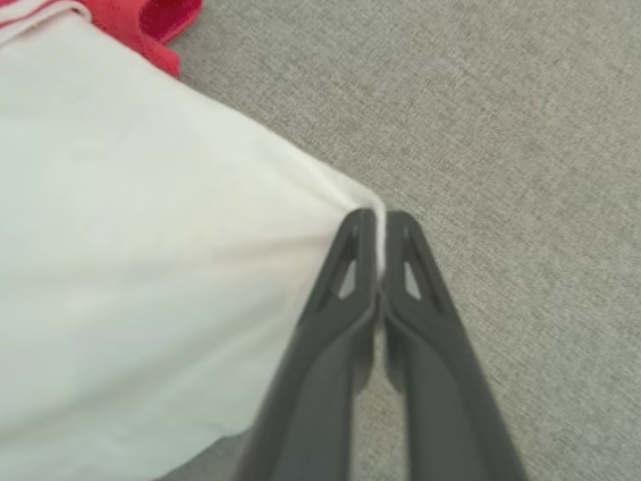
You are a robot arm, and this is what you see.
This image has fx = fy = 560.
Looking at the surface at (6, 236) and the surface at (522, 217), the one further back is the surface at (522, 217).
The distance between the lens and the surface at (49, 270) is one hundred thirty-two millimetres.
From the lens, the surface at (197, 475) is about one hundred sixty-five millimetres away.
The 3D distance between the surface at (49, 270) and the surface at (98, 133) comes to thirty-four millimetres.
From where the picture was taken, the surface at (220, 90) is about one hundred eighty-two millimetres away.
